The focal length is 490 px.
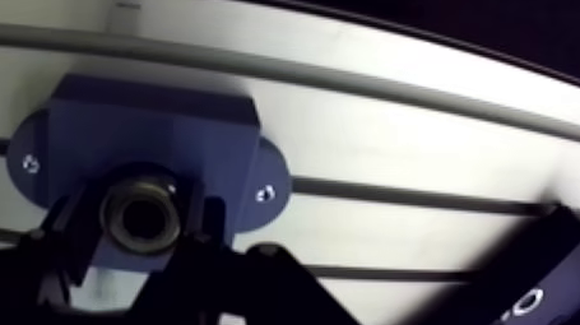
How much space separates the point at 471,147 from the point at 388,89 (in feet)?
0.174

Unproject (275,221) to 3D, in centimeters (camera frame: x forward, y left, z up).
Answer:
(22.3, 0.6, -2.7)

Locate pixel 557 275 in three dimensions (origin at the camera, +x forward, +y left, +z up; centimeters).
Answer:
(28.2, -17.9, -7.4)

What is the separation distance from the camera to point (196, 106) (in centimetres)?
17.2

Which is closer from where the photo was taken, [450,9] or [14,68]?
[14,68]

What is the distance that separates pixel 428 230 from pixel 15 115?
20.3 centimetres

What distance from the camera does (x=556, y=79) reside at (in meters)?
0.213

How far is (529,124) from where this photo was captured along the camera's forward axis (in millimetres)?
229

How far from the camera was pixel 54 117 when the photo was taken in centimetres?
15.4

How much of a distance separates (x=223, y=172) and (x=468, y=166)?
12.3cm

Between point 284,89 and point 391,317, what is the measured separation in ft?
0.528

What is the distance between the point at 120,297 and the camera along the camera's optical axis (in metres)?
0.232

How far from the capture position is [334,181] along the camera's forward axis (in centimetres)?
22.6

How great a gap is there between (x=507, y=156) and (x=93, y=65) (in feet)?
0.644

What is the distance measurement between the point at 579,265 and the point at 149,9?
30.0 centimetres

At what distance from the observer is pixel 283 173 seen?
20.0cm

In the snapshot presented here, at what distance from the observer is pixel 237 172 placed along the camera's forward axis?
178 mm

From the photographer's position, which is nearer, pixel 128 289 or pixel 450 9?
pixel 450 9

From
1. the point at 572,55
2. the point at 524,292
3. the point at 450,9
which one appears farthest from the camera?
the point at 524,292

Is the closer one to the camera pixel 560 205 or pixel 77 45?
pixel 77 45

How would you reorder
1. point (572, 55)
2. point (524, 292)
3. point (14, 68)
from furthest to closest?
point (524, 292), point (572, 55), point (14, 68)

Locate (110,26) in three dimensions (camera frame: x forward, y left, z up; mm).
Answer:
(166, 65, 50)

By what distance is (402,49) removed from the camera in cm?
19.1
